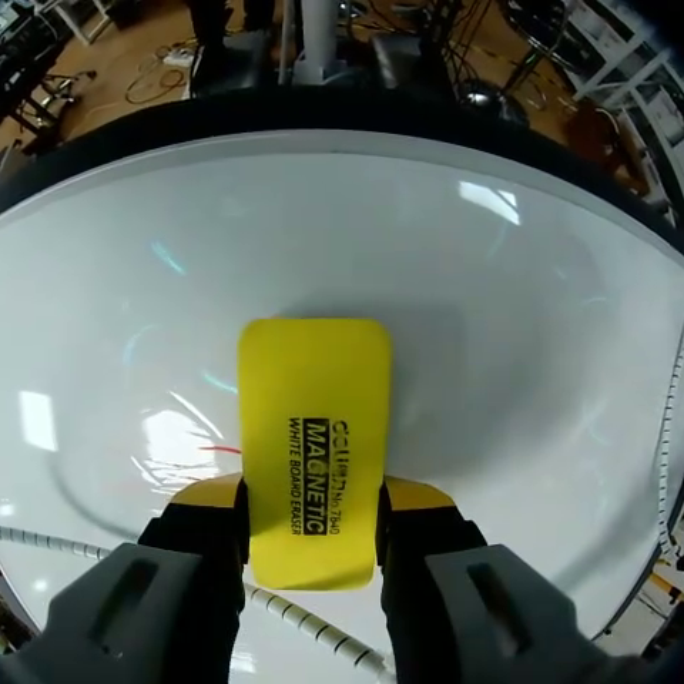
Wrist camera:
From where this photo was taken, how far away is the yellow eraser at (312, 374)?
Around 0.092 metres.
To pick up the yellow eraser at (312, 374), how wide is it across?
Around 0.045 metres.
